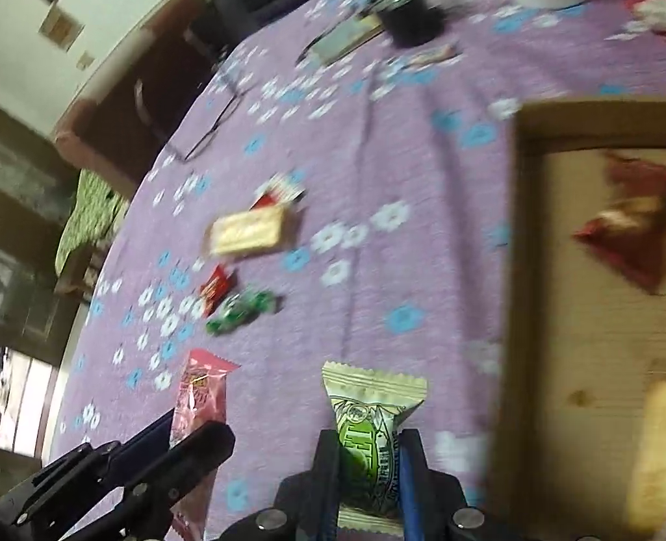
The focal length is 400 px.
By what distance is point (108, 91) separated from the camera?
123.7 centimetres

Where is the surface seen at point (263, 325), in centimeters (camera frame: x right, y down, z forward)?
(-5.1, 3.9, 28.8)

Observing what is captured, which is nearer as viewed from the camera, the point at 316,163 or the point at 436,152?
the point at 436,152

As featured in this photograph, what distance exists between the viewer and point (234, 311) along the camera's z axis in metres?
0.29

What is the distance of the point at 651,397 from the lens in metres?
0.13

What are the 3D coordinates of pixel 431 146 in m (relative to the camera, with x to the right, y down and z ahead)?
(0.069, -0.092, 0.276)

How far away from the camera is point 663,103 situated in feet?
0.50

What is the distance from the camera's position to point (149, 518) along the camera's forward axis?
11.0 cm

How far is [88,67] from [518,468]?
3.02 meters

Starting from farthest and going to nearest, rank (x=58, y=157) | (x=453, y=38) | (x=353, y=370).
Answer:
1. (x=58, y=157)
2. (x=453, y=38)
3. (x=353, y=370)

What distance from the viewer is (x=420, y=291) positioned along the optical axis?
0.748ft

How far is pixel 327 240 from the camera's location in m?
0.29

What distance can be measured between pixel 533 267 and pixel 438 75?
21.6cm

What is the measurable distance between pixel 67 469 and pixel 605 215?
0.29 meters

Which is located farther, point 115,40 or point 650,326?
point 115,40

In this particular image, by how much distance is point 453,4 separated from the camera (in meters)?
0.37

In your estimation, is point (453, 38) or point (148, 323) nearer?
point (453, 38)

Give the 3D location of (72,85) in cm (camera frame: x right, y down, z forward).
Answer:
(-188.0, -141.5, 221.0)

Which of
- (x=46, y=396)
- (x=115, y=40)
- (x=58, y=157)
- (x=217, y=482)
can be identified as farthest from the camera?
(x=58, y=157)

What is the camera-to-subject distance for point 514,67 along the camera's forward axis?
274 millimetres

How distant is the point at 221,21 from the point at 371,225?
5.545ft

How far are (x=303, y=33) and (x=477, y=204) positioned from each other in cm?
49.6

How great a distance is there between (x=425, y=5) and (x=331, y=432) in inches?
16.21
